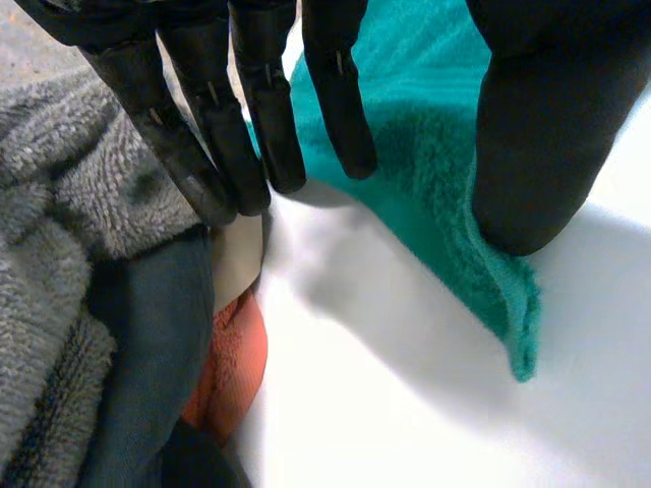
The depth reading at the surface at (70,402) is thirteen centimetres.
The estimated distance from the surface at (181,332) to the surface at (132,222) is five centimetres.
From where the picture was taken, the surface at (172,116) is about twelve centimetres away.
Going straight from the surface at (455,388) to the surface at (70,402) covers thirteen centimetres.
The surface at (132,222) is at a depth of seventeen centimetres.
